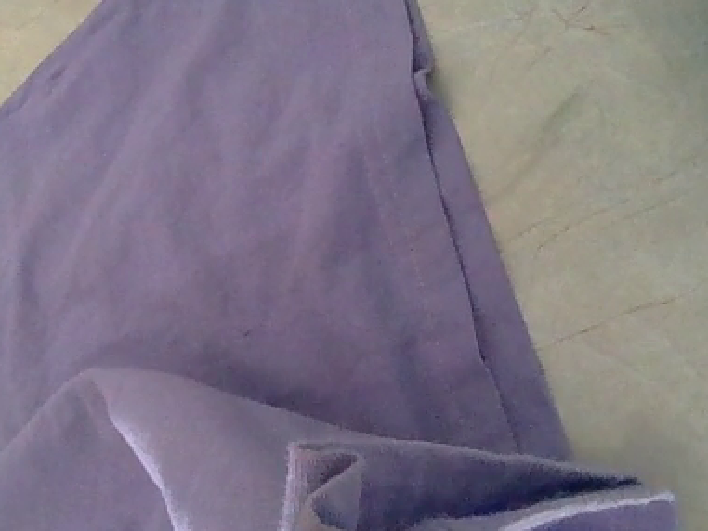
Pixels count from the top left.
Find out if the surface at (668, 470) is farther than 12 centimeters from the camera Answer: Yep
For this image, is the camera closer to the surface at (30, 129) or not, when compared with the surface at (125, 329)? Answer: Nope
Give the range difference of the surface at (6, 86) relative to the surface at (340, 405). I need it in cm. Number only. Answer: 12.0
